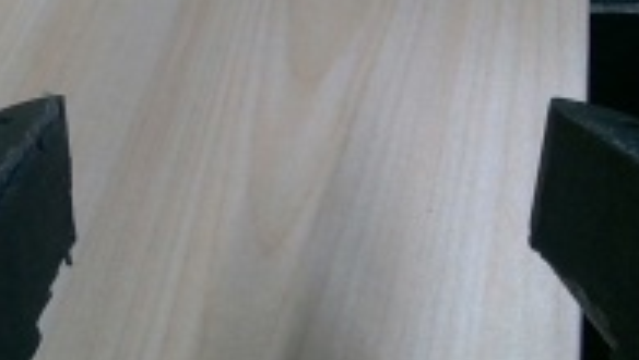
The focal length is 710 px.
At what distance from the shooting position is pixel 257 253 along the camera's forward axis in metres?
0.159

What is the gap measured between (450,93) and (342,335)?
6.7cm

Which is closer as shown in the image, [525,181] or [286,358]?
[286,358]

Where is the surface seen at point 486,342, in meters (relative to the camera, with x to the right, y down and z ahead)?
(0.035, 0.034, 0.160)

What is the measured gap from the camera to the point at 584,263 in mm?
96

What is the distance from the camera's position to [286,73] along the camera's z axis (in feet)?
0.585

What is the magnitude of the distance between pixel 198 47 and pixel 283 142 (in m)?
0.034

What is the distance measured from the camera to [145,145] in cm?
16.5

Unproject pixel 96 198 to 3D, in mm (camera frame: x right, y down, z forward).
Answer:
(-51, 4, 159)

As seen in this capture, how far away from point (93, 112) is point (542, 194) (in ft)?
0.350

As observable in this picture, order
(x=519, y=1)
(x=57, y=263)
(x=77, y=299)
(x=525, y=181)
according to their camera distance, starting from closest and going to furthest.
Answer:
1. (x=57, y=263)
2. (x=77, y=299)
3. (x=525, y=181)
4. (x=519, y=1)

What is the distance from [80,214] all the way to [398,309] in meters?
0.073

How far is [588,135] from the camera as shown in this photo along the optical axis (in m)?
0.094

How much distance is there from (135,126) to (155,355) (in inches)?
2.09

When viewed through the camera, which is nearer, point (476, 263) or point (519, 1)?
point (476, 263)

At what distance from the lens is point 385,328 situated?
0.157 m

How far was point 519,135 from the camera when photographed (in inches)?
7.13

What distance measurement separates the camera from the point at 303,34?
183 millimetres

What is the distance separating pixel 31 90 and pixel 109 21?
27 mm

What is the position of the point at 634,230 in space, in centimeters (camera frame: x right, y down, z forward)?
(3.6, 0.6, 8.7)

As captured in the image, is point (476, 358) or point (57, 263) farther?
point (476, 358)

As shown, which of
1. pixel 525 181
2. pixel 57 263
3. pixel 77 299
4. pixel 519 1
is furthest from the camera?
pixel 519 1

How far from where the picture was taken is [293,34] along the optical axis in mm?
183
